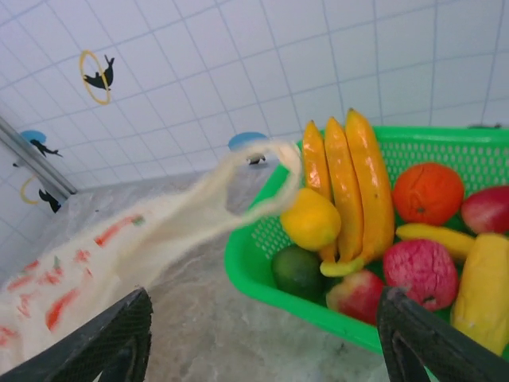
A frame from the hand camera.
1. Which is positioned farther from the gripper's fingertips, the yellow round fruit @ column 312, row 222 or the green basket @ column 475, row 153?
The green basket.
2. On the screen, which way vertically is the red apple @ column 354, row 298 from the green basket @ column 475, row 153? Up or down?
Down.
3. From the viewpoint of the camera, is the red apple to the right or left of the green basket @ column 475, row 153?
Left.
